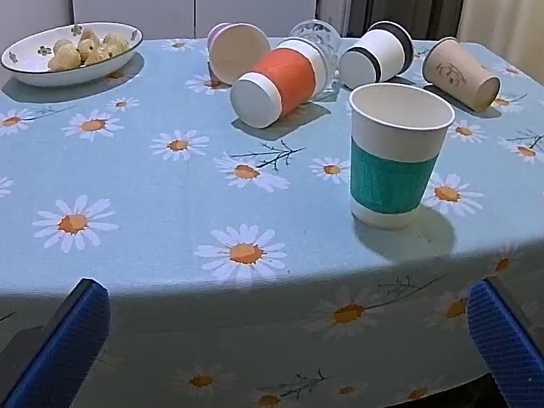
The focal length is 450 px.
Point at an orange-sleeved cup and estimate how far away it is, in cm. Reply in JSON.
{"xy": [290, 75], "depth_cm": 43.9}
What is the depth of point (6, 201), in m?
0.318
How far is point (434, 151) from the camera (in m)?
0.296
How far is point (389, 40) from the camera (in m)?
0.544
